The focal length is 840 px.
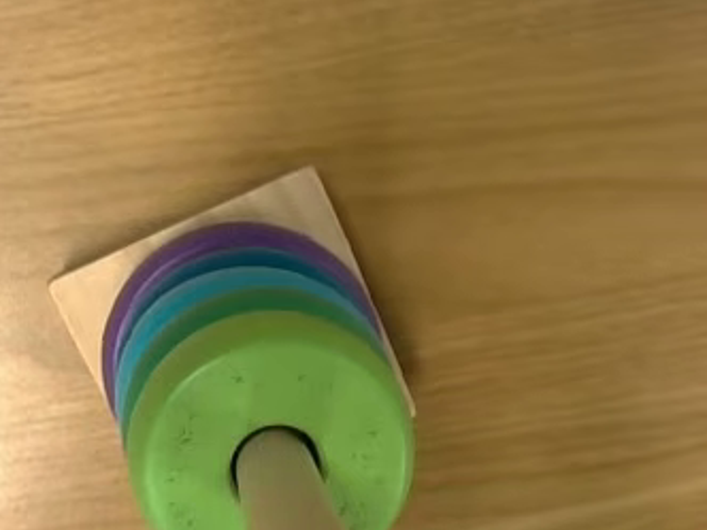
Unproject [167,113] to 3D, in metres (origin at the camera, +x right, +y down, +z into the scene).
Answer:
(-0.055, -0.045, 0.249)

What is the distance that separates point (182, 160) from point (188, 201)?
0.012 metres

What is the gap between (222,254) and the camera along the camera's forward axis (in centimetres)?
20.3

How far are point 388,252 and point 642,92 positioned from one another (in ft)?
0.318

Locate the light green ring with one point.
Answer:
(188, 448)

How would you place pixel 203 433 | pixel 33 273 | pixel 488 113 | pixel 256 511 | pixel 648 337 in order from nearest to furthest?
pixel 256 511, pixel 203 433, pixel 33 273, pixel 488 113, pixel 648 337

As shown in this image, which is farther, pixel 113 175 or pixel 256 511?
pixel 113 175

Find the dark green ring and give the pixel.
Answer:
[196, 316]

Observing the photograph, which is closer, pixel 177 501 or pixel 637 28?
pixel 177 501

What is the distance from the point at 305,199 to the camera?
242mm

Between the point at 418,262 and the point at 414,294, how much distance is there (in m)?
0.010

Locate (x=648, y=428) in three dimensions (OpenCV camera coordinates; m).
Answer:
(0.104, 0.058, 0.296)

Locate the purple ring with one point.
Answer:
(239, 237)

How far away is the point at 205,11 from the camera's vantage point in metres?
0.247

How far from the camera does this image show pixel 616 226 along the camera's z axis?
0.928 ft

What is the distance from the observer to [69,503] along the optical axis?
10.15 inches

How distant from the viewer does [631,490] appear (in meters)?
0.298

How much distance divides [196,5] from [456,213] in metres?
0.101

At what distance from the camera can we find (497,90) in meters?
0.268

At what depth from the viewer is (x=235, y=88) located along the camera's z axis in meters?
0.252
